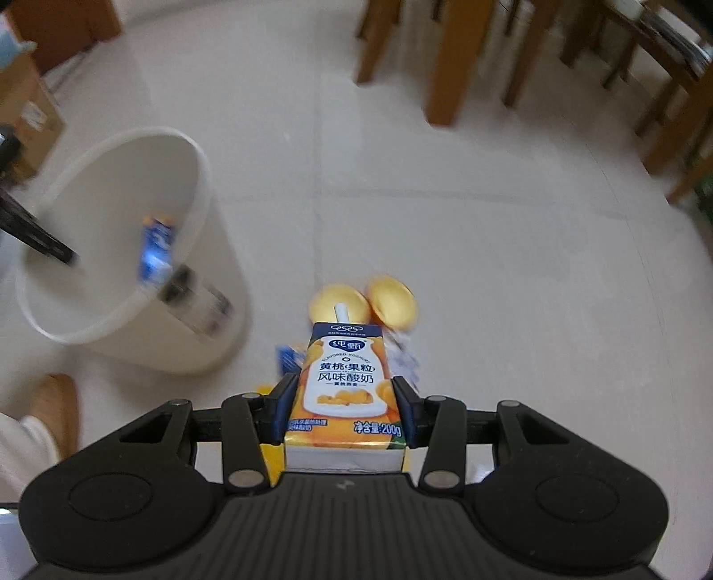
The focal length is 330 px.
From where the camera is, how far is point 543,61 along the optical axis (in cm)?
94.9

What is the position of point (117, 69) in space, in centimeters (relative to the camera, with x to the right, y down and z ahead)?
(-92.0, -92.0, 85.8)

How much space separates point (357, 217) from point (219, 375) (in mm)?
350

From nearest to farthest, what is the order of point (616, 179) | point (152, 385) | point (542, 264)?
point (152, 385) < point (542, 264) < point (616, 179)

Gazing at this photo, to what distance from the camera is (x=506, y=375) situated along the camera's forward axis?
0.482 m

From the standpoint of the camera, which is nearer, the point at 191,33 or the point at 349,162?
the point at 349,162

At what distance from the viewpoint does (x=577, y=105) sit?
830 millimetres

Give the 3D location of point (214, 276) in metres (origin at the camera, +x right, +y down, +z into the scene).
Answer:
(-0.137, -0.025, 0.327)

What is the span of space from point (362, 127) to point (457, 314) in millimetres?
457

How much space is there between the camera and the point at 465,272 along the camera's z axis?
54.6cm

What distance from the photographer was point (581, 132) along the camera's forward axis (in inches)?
29.92

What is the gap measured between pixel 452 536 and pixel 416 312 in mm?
463

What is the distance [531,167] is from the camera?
0.662m

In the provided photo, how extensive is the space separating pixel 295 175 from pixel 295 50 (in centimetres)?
57.3

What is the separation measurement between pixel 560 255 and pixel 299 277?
0.505 m

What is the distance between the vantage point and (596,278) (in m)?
0.560

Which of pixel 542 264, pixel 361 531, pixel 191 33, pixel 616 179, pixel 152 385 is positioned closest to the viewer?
pixel 361 531

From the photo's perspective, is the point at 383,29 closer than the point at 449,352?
No

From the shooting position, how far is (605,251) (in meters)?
0.589

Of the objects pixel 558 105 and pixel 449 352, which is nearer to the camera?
pixel 449 352

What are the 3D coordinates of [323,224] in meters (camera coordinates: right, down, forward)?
(-0.044, -0.132, 0.574)

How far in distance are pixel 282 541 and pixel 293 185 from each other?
624 millimetres

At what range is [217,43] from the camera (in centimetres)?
86.2
